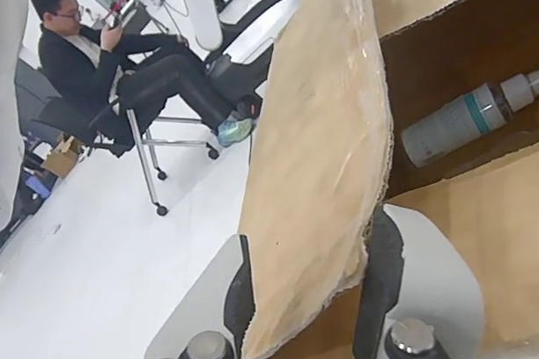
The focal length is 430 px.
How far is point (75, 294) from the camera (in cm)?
270.9
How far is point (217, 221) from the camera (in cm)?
200.8
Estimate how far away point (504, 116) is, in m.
0.301
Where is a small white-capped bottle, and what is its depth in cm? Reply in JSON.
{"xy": [489, 107], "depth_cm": 29.4}
